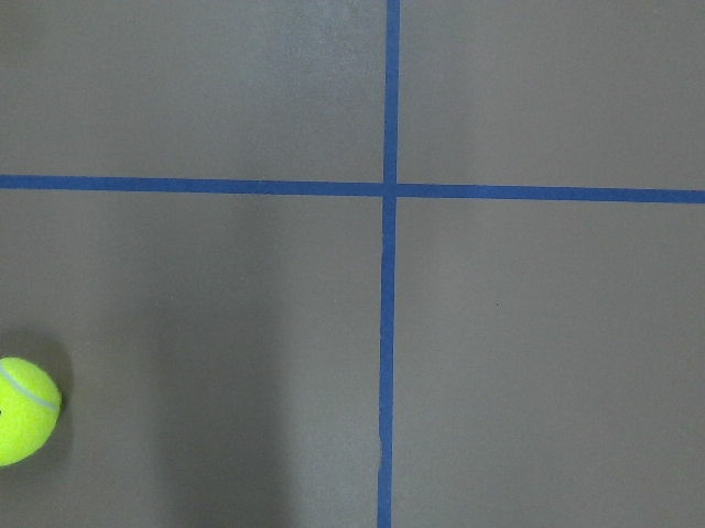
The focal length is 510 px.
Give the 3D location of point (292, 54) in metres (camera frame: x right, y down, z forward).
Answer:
(-0.045, -0.157, 0.383)

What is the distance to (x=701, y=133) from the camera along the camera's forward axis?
391 mm

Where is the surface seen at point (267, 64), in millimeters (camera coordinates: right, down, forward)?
(-64, -149, 382)

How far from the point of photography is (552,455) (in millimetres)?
380

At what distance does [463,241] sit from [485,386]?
110 millimetres

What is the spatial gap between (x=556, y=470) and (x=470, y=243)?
181mm

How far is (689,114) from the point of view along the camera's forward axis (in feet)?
1.284

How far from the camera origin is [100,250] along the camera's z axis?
372 millimetres

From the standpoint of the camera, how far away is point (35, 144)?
373 millimetres

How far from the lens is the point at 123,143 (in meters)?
0.375

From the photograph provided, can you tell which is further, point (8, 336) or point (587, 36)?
point (587, 36)

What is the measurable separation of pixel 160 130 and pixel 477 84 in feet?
0.790

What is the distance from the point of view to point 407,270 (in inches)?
14.96

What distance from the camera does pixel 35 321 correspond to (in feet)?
1.207

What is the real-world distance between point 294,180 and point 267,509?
24.3 centimetres

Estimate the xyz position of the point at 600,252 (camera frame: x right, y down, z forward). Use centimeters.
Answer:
(18.9, -0.7, 38.6)

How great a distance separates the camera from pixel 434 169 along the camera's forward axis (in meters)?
0.383

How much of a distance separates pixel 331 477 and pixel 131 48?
35.1 centimetres

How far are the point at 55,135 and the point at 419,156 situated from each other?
26.9 centimetres
